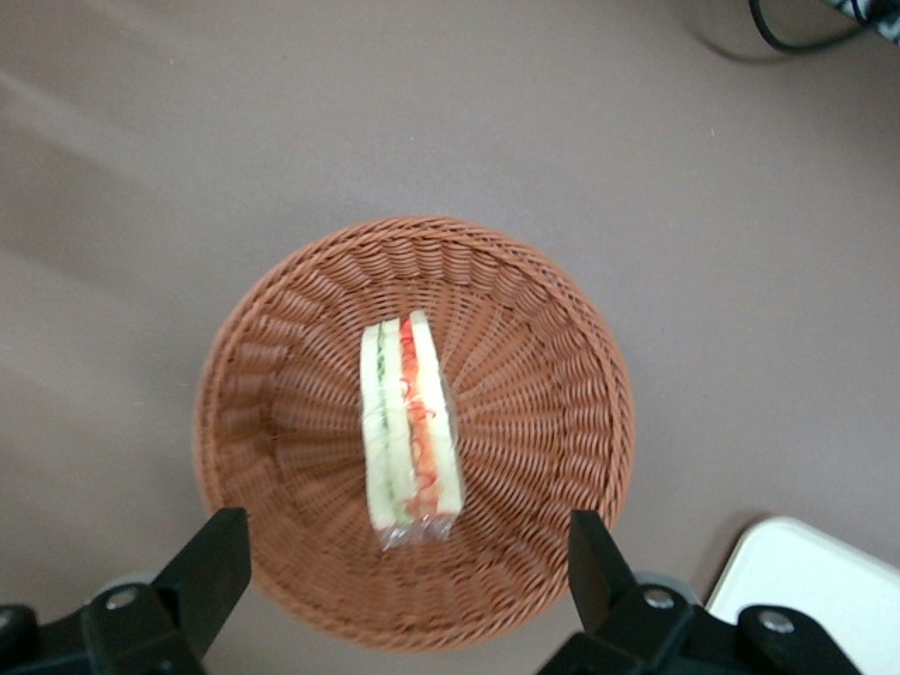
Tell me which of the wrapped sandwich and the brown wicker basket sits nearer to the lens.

I'd say the wrapped sandwich.

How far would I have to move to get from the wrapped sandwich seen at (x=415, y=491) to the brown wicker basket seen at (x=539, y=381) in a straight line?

I get 0.150 m.

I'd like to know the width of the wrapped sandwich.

Something like 0.053 m.

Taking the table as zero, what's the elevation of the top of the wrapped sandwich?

Its top is 0.128 m up.

